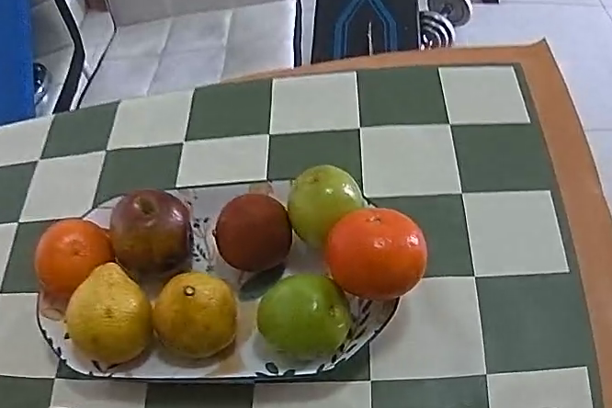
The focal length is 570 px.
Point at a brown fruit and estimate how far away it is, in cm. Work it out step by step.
Location: (251, 233)
Endpoints: (244, 194), (261, 270)
Apparent size = sqrt((261 - 244)^2 + (270 - 194)^2) = 78 px
Physical size: about 5.4 cm
Depth = focal length * physical size / apparent size = 570 * 5.4 / 78 = 39.5 cm
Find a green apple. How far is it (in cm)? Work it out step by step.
Location: (323, 192)
Endpoints: (293, 226), (348, 174)
Apparent size = sqrt((348 - 293)^2 + (226 - 174)^2) = 76 px
Physical size: about 5.2 cm
Depth = focal length * physical size / apparent size = 570 * 5.2 / 76 = 39.0 cm
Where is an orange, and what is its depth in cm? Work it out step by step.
Location: (374, 245)
Endpoints: (326, 246), (427, 260)
Apparent size = sqrt((427 - 326)^2 + (260 - 246)^2) = 102 px
Physical size: about 6.3 cm
Depth = focal length * physical size / apparent size = 570 * 6.3 / 102 = 35.2 cm
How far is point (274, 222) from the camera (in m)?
0.388
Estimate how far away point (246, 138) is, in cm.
50.0
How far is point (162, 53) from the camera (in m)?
1.060
